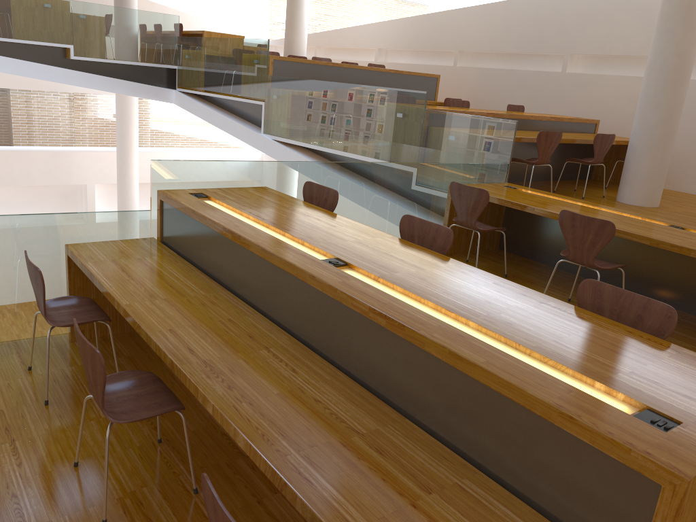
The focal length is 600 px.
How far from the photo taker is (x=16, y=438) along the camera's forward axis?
8.84 ft

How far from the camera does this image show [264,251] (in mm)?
2689

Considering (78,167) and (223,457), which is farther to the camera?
(78,167)

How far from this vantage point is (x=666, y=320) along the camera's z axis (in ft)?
7.04

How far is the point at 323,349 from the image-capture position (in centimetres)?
240

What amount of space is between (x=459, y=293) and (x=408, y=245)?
67cm

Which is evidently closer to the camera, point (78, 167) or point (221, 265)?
point (221, 265)

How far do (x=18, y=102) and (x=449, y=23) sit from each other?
902 centimetres

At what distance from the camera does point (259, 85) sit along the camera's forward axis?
8149 millimetres

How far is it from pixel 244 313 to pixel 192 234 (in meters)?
0.81

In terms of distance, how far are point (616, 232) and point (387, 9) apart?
945 centimetres

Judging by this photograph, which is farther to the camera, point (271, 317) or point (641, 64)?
point (641, 64)

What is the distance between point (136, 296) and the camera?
283cm

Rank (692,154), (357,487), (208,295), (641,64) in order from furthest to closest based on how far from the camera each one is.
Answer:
(641,64)
(692,154)
(208,295)
(357,487)

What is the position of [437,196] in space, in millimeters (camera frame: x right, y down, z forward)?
(749, -538, 5050)

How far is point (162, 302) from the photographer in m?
2.79

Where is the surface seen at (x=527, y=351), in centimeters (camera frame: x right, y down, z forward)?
(56, 28, 189)

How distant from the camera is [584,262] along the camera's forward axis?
3.80 metres

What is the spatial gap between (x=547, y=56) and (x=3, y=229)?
27.4ft

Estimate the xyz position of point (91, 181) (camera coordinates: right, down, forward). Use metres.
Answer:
(-5.87, -1.81, 13.80)

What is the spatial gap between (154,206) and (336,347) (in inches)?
78.6

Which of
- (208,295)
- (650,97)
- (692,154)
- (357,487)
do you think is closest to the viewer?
(357,487)

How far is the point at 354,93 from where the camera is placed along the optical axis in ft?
22.3
